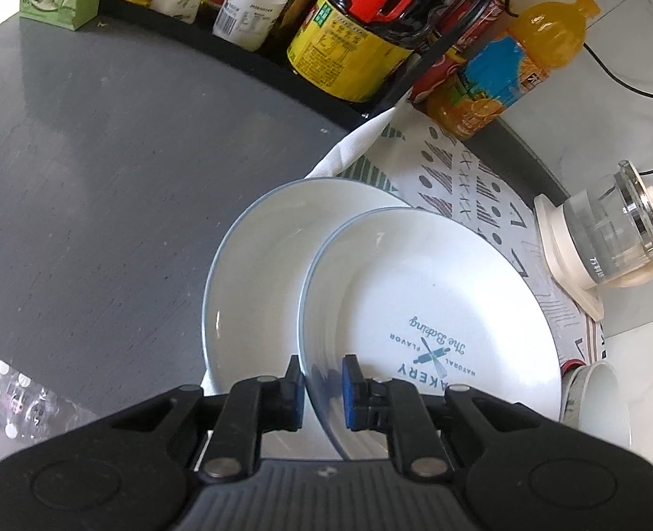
- How far does the spot at (355, 350) lie from the point of view of this shot? Measure in cm.
- 16.9 centimeters
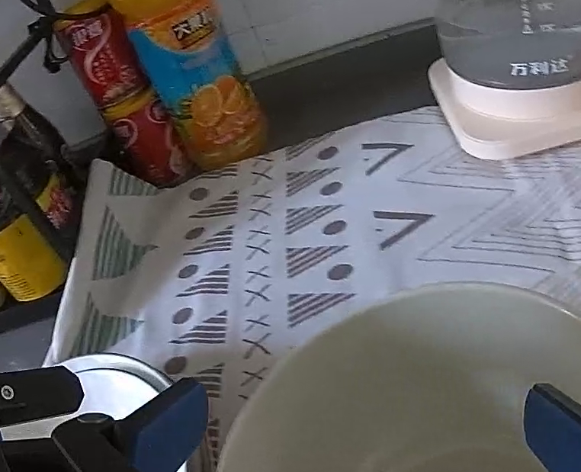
- How far does the spot at (226, 382) lie from the point of view of this shot? Measure in cm.
- 34.4 centimeters
